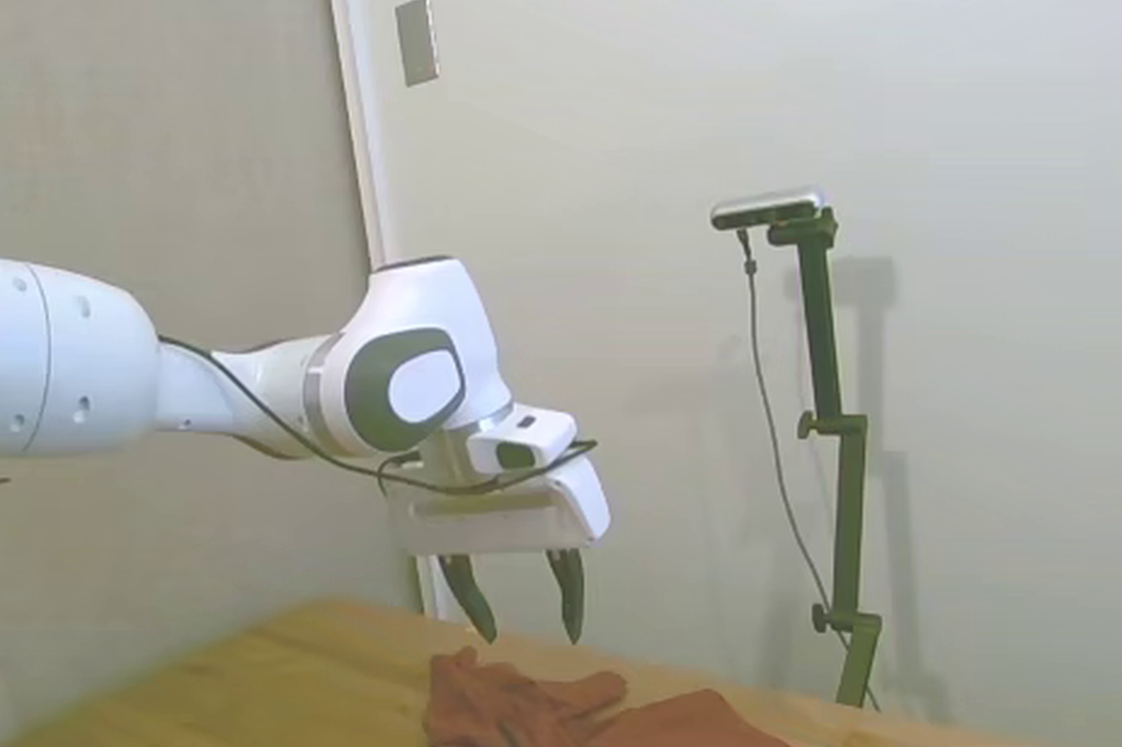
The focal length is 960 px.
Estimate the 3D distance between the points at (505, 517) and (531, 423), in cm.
8.6
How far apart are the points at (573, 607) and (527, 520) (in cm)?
9.1
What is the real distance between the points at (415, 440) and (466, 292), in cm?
13.0
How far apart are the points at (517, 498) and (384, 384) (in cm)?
17.6
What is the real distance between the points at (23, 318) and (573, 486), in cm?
41.4
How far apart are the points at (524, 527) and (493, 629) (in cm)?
13.4
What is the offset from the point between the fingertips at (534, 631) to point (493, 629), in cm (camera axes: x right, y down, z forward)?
-3.7, 0.0, 1.7
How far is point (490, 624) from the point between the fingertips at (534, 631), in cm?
4.2
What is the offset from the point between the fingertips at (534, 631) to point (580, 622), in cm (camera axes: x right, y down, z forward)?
3.8, -1.3, -2.9
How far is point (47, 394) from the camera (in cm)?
51.2
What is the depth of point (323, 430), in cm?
70.2
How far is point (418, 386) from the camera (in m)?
0.690
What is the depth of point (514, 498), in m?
0.794
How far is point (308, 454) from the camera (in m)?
0.751
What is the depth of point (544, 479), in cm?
75.8
